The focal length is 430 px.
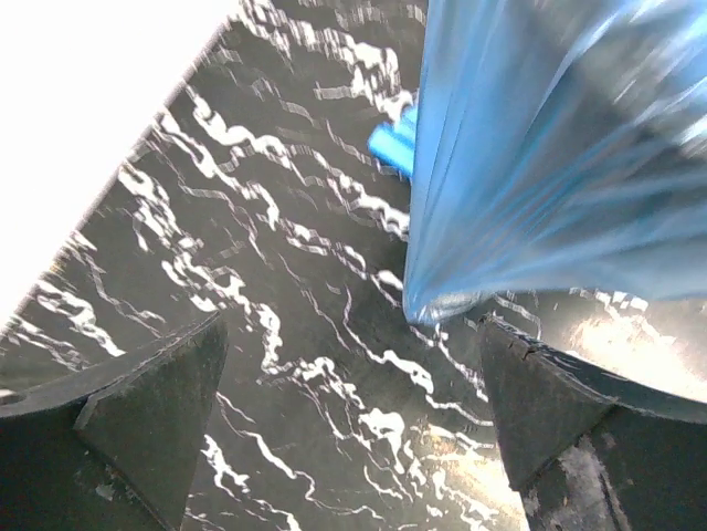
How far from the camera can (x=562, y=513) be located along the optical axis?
0.287 feet

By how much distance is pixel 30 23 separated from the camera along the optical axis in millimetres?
355

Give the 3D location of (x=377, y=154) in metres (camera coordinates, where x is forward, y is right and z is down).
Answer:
(0.410, 0.021, -0.109)

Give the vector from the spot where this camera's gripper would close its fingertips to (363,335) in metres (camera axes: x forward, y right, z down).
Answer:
(0.251, 0.010, 0.042)

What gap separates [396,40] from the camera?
44.6cm

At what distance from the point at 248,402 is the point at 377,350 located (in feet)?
0.448

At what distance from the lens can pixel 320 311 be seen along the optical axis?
0.414 m

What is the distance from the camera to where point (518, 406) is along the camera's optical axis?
0.364 ft

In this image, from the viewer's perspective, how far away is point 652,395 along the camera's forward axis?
0.266 feet

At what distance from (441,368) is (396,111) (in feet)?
0.834

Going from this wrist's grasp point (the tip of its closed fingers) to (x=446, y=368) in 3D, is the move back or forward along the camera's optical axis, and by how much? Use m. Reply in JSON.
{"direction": "forward", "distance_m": 0.230}

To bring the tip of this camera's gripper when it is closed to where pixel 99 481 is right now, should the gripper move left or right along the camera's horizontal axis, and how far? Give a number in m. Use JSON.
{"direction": "left", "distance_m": 0.044}

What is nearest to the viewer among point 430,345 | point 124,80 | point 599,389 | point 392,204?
point 599,389

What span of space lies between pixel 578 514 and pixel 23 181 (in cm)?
52.1

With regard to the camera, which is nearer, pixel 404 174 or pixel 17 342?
pixel 404 174

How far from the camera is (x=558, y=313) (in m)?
0.366

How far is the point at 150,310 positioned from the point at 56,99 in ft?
0.726

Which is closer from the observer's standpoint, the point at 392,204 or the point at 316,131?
the point at 392,204

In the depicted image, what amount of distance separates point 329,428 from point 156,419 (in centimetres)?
31.5

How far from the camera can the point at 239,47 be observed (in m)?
0.490

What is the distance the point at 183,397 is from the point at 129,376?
0.087 feet

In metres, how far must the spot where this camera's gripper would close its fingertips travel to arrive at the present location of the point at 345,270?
0.267

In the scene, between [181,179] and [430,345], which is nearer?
[430,345]

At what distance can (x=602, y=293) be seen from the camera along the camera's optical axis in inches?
14.18

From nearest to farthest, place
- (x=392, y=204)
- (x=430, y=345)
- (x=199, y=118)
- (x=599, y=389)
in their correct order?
(x=599, y=389)
(x=430, y=345)
(x=392, y=204)
(x=199, y=118)

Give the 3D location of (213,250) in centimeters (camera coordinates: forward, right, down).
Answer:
(45.2, -14.8, -2.0)

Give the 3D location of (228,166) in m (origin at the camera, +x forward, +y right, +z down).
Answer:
(0.466, -0.138, -0.112)
